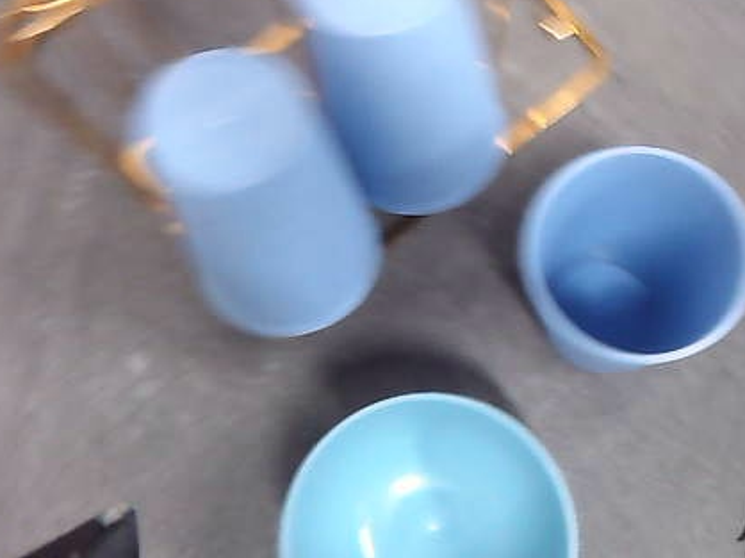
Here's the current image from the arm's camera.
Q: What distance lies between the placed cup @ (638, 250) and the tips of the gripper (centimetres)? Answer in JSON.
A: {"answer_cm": 27.5}
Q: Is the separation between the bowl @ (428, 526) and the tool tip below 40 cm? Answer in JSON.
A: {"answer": true}
